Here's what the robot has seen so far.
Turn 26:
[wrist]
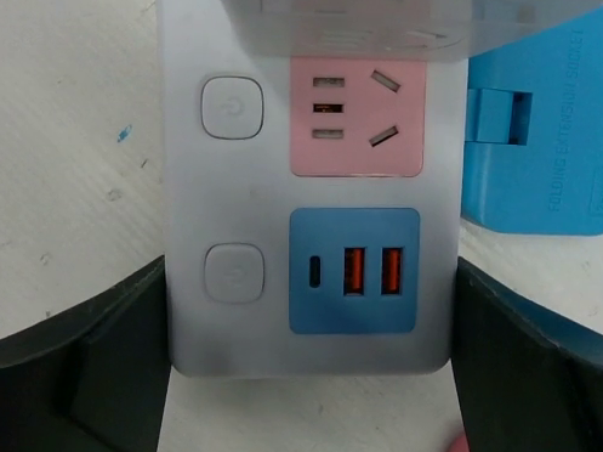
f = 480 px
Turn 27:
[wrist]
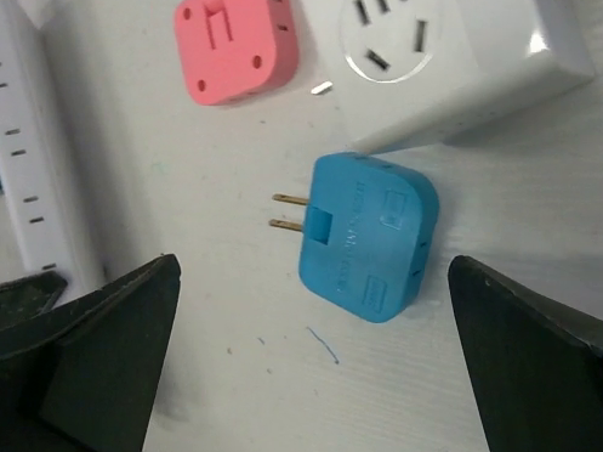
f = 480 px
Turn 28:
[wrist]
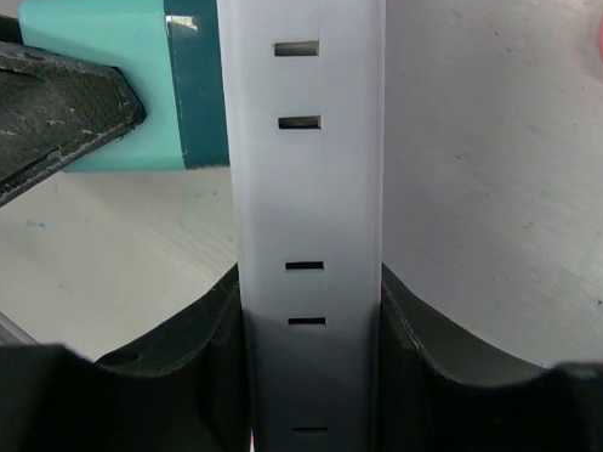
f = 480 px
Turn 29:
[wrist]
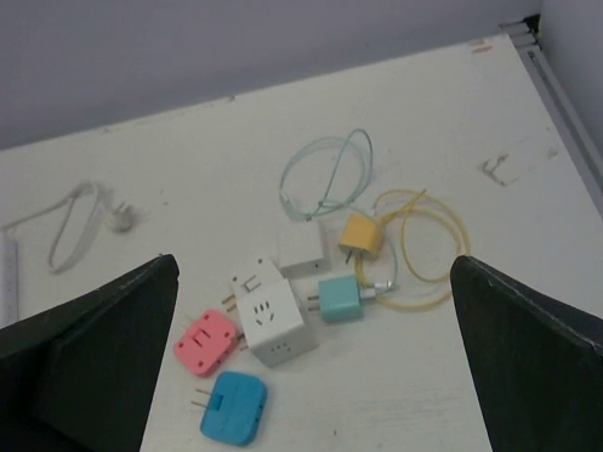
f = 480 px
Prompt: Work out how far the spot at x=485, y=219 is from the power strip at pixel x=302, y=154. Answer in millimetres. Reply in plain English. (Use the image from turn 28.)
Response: Straight-line distance, the spot at x=485, y=219 to the power strip at pixel x=302, y=154: 87 mm.

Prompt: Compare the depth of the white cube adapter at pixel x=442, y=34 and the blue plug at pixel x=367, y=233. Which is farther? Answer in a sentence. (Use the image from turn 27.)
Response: Of the white cube adapter at pixel x=442, y=34 and the blue plug at pixel x=367, y=233, the more remote from the camera is the blue plug.

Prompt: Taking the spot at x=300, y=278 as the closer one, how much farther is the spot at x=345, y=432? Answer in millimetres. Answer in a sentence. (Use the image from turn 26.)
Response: Depth-wise, the spot at x=345, y=432 exceeds the spot at x=300, y=278 by 43 mm.

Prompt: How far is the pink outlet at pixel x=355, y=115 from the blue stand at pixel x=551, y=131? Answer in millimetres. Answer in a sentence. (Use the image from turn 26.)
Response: The segment joining the pink outlet at pixel x=355, y=115 and the blue stand at pixel x=551, y=131 has a length of 57 mm.

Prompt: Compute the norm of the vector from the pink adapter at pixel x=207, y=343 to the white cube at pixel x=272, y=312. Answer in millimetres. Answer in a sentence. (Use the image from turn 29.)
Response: Between the pink adapter at pixel x=207, y=343 and the white cube at pixel x=272, y=312, the distance is 97 mm.

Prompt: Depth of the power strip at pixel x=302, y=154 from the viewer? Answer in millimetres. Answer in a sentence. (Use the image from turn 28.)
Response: The camera sees the power strip at pixel x=302, y=154 at a depth of 89 mm.

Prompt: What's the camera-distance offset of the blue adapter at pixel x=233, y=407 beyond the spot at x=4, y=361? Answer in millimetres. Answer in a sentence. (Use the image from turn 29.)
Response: Relative to the camera, the blue adapter at pixel x=233, y=407 is deeper than the spot at x=4, y=361 by 402 mm.

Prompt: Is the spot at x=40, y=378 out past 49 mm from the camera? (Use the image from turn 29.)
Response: yes

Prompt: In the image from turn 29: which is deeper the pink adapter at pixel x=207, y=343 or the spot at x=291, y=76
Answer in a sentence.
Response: Measured from the camera, the farther of the pink adapter at pixel x=207, y=343 and the spot at x=291, y=76 is the spot at x=291, y=76.

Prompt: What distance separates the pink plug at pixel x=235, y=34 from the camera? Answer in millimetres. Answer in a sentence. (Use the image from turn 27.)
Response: The distance from the camera to the pink plug at pixel x=235, y=34 is 215 mm.

